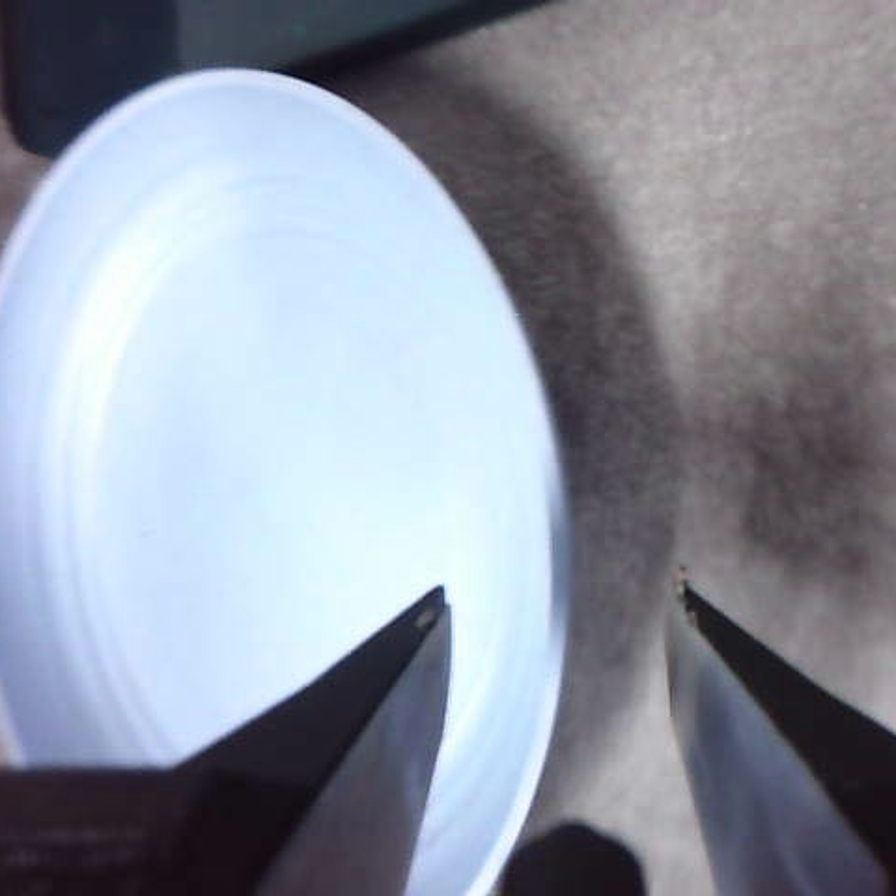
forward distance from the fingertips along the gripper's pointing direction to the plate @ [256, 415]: 95 millimetres
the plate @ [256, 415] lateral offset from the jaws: left 76 millimetres
